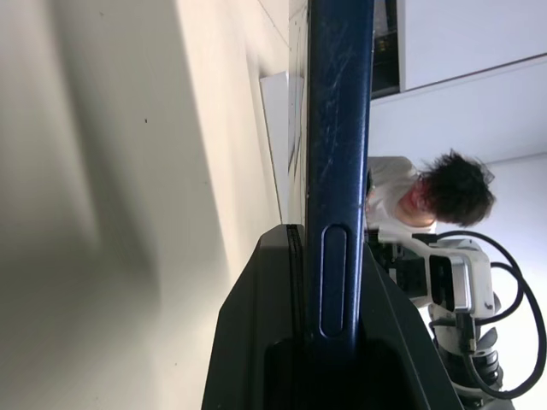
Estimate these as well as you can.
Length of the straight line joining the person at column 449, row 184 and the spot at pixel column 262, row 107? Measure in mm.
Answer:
815 mm
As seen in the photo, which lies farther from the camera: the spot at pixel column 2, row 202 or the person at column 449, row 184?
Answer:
The person at column 449, row 184
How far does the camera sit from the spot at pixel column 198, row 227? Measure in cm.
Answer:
17.2 cm
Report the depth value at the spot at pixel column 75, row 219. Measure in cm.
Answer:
10.5 cm
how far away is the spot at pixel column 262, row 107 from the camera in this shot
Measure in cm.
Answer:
31.4 cm
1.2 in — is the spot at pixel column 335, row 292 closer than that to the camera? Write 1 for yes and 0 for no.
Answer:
0
